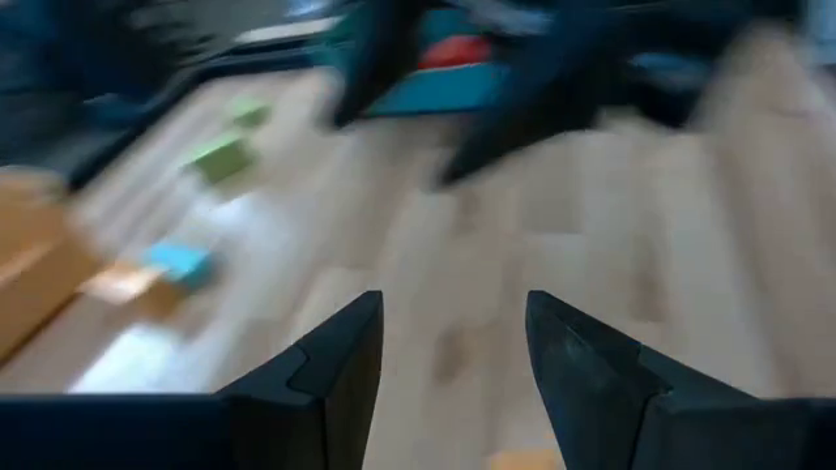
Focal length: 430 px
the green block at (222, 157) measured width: 5.1 cm
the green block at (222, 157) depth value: 42.7 cm
